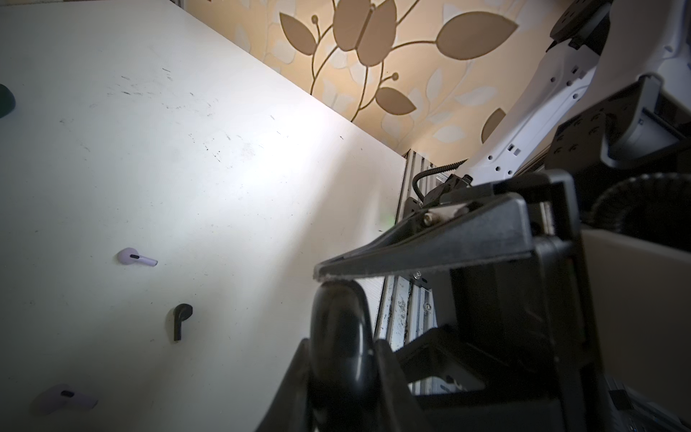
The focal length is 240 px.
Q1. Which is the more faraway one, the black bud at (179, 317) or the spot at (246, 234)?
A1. the spot at (246, 234)

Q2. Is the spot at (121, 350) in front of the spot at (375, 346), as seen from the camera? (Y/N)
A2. N

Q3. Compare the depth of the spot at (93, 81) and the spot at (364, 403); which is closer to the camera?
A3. the spot at (364, 403)

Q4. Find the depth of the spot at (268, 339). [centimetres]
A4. 26.9 cm

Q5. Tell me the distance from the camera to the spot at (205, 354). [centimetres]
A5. 23.8 cm

